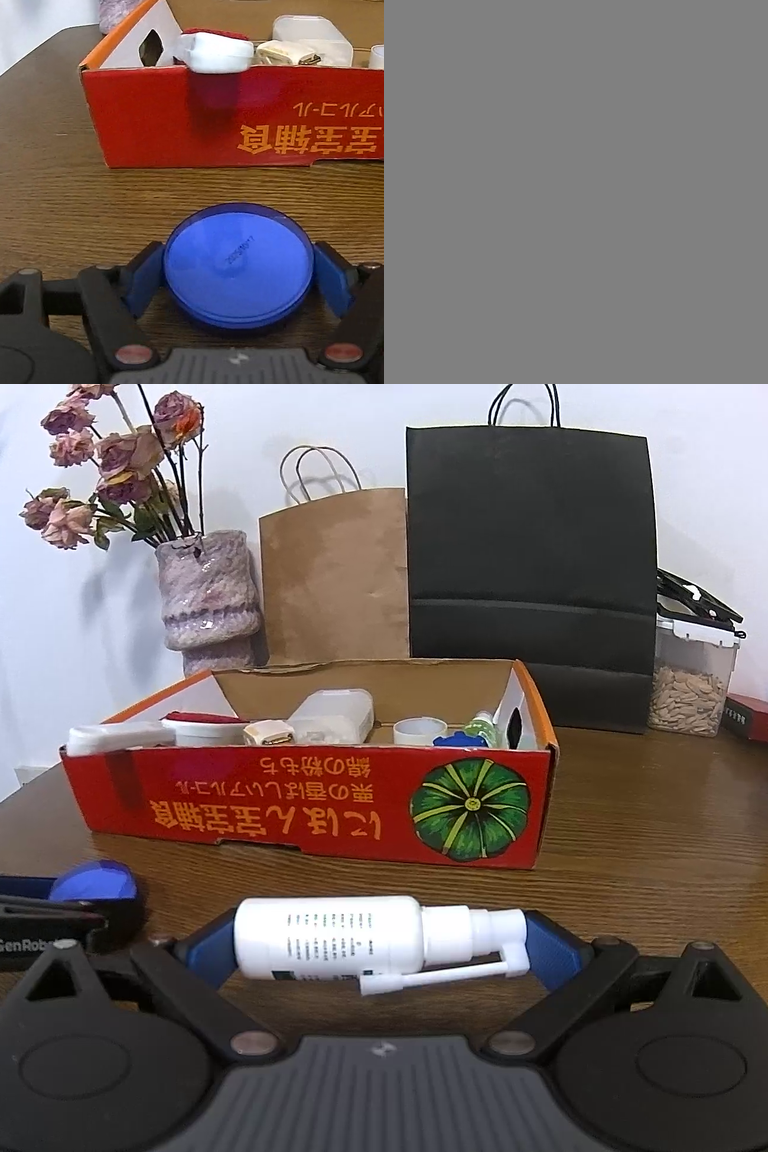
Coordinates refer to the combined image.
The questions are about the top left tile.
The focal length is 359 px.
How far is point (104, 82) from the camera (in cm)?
18.4
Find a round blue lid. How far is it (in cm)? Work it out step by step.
Pixel: (237, 269)
Endpoints: (162, 266), (313, 266)
Apparent size = 313 - 162 = 151 px
True size ≈ 6.2 cm
Distance from the camera = focal length × true size / apparent size = 359 × 6.2 / 151 = 14.7 cm
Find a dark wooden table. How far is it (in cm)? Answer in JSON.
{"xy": [16, 187], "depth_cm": 21.3}
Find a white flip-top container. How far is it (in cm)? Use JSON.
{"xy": [215, 52], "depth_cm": 13.6}
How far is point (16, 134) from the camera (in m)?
0.27
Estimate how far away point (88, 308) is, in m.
0.07
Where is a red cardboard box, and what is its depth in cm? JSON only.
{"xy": [318, 124], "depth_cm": 20.4}
